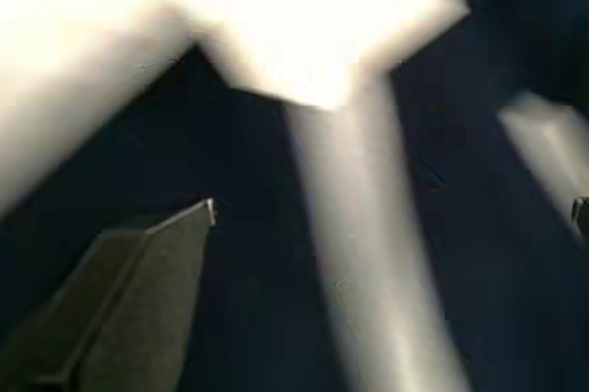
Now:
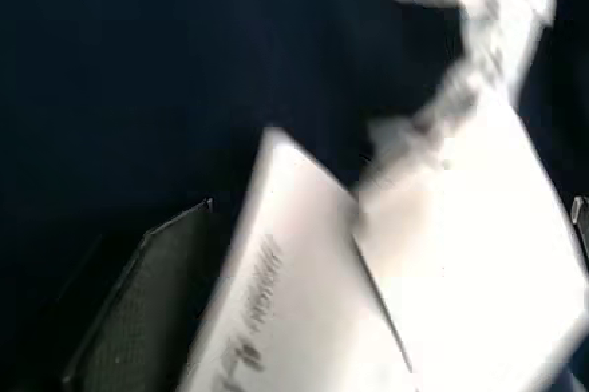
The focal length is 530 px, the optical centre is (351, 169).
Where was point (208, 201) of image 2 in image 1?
on the gripper
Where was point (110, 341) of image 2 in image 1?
on the gripper
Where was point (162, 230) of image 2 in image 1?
on the gripper
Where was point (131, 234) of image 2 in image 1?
on the gripper
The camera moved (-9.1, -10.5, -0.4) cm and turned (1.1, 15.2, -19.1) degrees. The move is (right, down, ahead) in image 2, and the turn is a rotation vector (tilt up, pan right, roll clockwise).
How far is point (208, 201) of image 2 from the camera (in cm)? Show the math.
Same point in image 1: it moves with the camera, so can't triangulate
Depth by eye: about 9.8 cm
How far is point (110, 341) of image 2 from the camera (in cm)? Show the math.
Same point in image 1: it moves with the camera, so can't triangulate
Depth by eye: about 6.2 cm
